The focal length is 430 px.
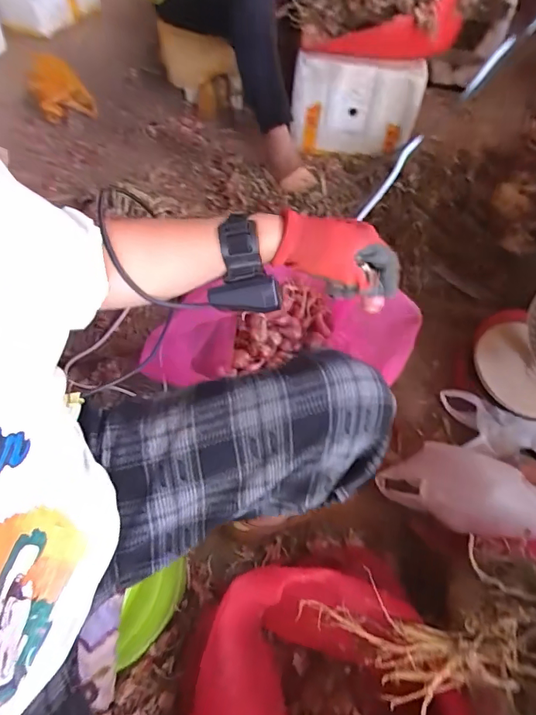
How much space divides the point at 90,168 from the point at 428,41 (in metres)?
1.138

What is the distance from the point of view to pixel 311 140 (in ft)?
5.017

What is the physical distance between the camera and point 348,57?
135.2cm

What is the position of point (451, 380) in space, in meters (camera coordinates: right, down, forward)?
(0.430, 0.054, 0.997)

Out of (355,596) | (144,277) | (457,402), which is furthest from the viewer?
(457,402)

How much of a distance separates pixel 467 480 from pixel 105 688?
580 mm

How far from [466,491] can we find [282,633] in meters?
0.363

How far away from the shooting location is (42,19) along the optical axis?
1.712m

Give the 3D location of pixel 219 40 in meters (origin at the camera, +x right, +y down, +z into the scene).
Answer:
(-0.149, -0.978, 1.314)

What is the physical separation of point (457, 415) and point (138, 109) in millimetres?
1558

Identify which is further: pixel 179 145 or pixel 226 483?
pixel 179 145

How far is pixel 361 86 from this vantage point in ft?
4.368

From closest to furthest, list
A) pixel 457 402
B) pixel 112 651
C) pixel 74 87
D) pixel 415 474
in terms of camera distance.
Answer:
pixel 112 651, pixel 415 474, pixel 457 402, pixel 74 87

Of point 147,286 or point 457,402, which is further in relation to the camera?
point 457,402

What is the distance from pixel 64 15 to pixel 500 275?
216.0 centimetres

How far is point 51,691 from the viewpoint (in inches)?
15.51

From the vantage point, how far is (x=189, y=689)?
0.673 m

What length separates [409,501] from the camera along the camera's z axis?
2.657ft

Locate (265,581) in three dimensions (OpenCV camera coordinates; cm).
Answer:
(-0.4, 32.4, 61.5)

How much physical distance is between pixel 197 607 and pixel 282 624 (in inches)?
6.92

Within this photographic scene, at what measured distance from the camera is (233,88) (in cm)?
153.6

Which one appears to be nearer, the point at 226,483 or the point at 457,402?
the point at 226,483

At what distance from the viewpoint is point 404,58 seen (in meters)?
1.335
